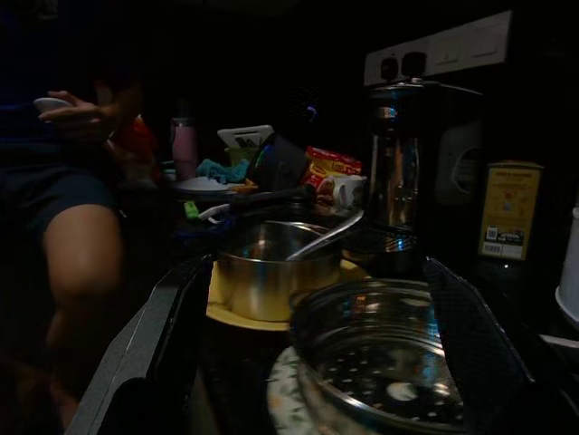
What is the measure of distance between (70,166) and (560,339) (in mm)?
908

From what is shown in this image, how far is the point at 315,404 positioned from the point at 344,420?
0.090ft

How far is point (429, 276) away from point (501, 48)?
0.588m

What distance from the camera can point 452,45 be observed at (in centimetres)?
62.8

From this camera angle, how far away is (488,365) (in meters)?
0.075

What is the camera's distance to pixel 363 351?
28.5 centimetres

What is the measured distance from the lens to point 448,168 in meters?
0.516

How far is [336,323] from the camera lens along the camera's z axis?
291 millimetres

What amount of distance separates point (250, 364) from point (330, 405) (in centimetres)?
10.5

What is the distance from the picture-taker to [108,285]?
2.084 ft

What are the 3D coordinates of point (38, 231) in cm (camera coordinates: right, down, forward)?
(-49.7, 3.5, 71.4)

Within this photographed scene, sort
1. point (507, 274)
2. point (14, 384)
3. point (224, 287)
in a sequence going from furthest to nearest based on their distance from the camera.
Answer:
1. point (14, 384)
2. point (507, 274)
3. point (224, 287)

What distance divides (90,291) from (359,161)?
63.3cm

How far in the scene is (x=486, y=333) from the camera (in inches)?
3.03

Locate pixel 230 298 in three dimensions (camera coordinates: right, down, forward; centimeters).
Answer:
(-6.0, 8.4, 36.2)

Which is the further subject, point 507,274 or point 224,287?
point 507,274

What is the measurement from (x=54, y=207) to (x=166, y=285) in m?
0.772

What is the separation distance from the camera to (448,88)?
49.2 cm

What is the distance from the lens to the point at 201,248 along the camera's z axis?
2.018 ft

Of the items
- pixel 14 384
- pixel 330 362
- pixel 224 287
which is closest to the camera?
pixel 330 362

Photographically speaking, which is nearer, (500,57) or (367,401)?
(367,401)

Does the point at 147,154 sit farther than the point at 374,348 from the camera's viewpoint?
Yes

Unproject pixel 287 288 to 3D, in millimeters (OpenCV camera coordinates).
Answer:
(-3, 70, 341)
